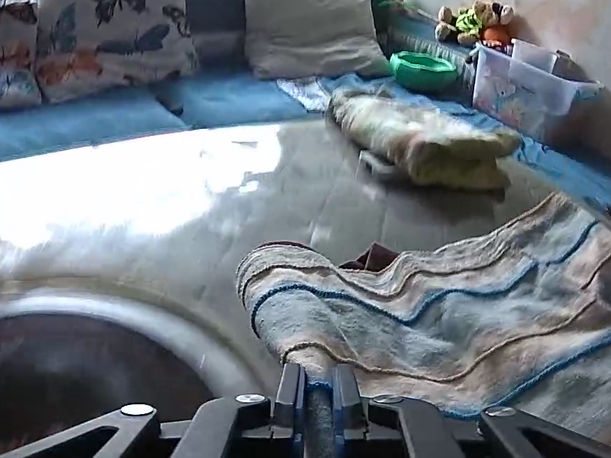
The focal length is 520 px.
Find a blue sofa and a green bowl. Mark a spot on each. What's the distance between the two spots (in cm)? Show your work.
Blue sofa: at (147, 110), depth ≈ 143.3 cm
Green bowl: at (423, 70), depth ≈ 180.5 cm
Gap across the image ≈ 92.4 cm
Depth gap = 180.5 − 143.3 = 37.2 cm
Straight-line distance = √(gap across the image² + depth gap²) = √(92.4² + 37.2²) = 99.6 cm
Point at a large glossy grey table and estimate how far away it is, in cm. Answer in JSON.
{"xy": [70, 215], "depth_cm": 38.8}
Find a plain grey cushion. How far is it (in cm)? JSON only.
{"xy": [307, 30], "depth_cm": 191.5}
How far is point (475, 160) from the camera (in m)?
0.526
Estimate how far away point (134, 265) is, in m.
0.348
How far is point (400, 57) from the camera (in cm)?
193.7
